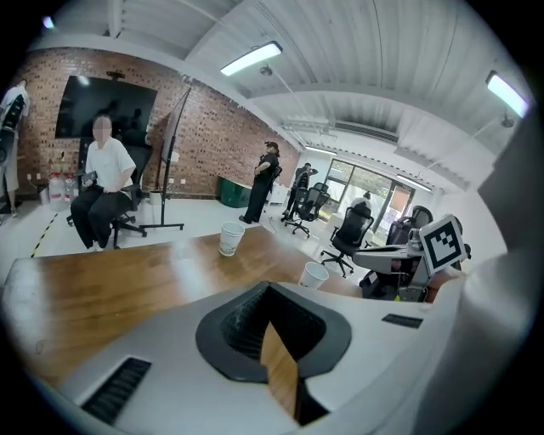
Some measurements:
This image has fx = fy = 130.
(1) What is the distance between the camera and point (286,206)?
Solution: 483.0 cm
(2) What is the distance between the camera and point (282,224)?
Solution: 299.8 cm
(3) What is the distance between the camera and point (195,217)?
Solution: 195.8 cm
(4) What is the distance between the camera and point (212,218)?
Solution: 213.8 cm
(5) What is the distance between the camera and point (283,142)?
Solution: 415.9 cm
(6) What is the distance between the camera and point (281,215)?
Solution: 366.5 cm
